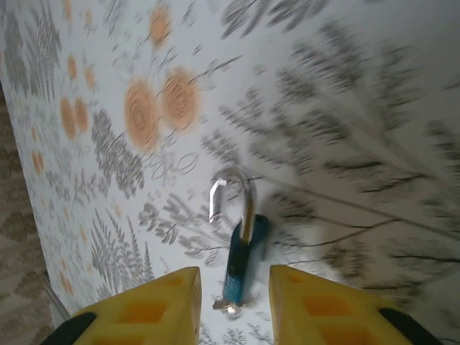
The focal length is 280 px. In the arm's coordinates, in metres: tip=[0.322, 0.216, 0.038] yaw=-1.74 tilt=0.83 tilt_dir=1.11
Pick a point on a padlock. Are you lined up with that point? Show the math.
Padlock: pixel (244, 259)
Spot straight below the gripper: (281, 252)
Error right in the picture ≈ -0.013 m
Error up in the picture ≈ -0.005 m
Picture right, in the arm's axes = (cos(yaw), sin(yaw)) = (cos(-1.74), sin(-1.74)) = (-0.168, -0.986)
Picture up, in the arm's axes = (-sin(yaw), cos(yaw)) = (0.986, -0.168)
Move = error right × picture right + error up × picture up = -0.013 × (-0.168, -0.986) + (-0.005) × (0.986, -0.168) = (-0.003, 0.014) m
Goal = tip + move = (0.322, 0.216) + (-0.003, 0.014) = (0.319, 0.230) m
Distance to move = √((-0.003)² + 0.014²) = 0.014 m
Lined up (within 0.02 m)? 0.014 < 0.02, so yes
